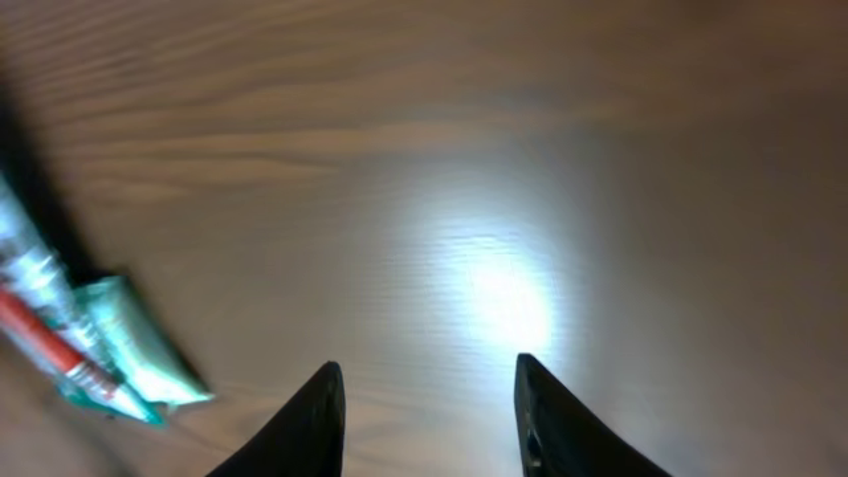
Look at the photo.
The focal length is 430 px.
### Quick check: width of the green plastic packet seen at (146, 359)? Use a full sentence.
The true width of the green plastic packet seen at (146, 359) is 4.3 cm.

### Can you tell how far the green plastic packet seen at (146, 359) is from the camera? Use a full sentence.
The z-distance from the camera to the green plastic packet seen at (146, 359) is 34.7 cm.

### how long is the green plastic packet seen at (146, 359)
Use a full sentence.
The estimate for the length of the green plastic packet seen at (146, 359) is 12.7 cm.

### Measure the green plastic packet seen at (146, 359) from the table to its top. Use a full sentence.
As it sits, the green plastic packet seen at (146, 359) is 2.7 cm tall.

